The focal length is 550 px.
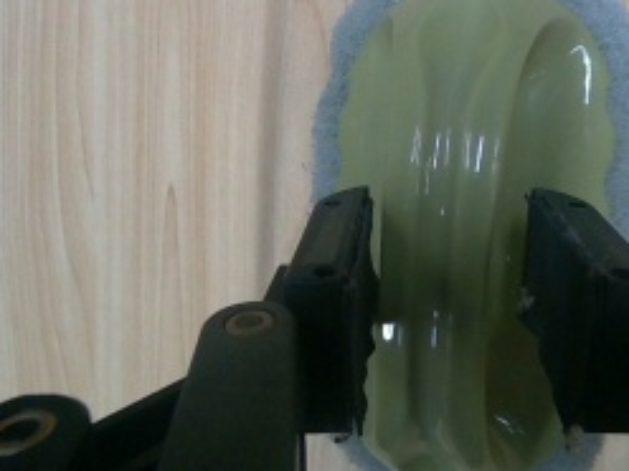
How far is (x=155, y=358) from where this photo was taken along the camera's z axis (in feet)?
0.831

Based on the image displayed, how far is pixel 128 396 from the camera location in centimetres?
26.6

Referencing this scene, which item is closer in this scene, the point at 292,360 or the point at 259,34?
the point at 292,360

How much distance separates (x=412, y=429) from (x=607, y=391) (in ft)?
0.125

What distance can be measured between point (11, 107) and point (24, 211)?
0.163 ft

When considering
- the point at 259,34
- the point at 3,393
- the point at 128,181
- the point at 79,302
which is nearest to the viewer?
the point at 259,34

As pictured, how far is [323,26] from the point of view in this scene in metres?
0.189

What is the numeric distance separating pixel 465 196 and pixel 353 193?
0.022 meters

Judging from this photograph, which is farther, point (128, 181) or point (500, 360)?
point (128, 181)

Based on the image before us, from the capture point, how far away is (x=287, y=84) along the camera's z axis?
199 millimetres

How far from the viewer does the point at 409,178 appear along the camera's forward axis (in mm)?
97

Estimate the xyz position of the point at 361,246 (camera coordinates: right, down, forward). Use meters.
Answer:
(0.008, 0.002, 0.089)

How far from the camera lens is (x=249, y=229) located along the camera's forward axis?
0.217 metres

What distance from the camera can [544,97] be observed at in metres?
0.107

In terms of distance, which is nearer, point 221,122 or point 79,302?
point 221,122

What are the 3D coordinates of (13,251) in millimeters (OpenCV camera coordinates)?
(-146, 8, 295)

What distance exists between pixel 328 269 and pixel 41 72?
239 mm

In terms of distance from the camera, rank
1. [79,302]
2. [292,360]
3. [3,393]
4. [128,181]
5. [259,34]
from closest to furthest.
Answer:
1. [292,360]
2. [259,34]
3. [128,181]
4. [79,302]
5. [3,393]

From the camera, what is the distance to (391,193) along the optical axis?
0.322 feet

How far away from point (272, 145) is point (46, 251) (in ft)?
0.458

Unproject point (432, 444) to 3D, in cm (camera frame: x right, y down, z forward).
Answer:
(2.1, 3.8, 9.9)

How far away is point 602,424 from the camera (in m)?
0.074
